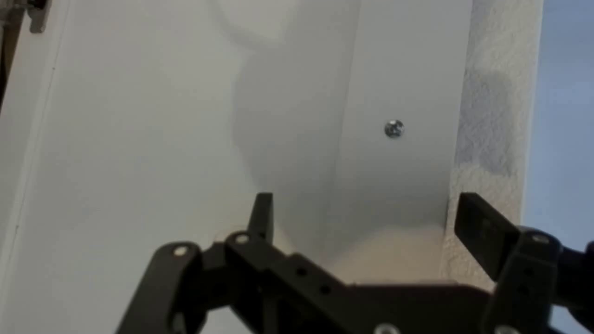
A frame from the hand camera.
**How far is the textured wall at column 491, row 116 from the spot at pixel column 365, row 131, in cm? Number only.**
8.1

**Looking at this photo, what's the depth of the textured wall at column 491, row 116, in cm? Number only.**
20.0

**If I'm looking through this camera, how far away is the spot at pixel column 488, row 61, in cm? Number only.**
20.5

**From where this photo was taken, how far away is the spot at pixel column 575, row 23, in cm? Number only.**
20.9

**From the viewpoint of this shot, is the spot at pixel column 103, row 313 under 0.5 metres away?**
Yes.

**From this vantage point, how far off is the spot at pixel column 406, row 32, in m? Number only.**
0.179

